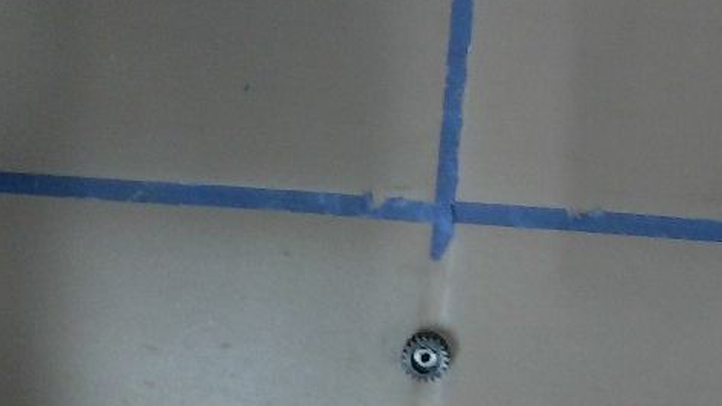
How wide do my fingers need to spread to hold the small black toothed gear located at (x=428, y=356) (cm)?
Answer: 2.3 centimeters.
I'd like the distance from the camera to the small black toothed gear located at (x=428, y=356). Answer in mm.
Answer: 329 millimeters.
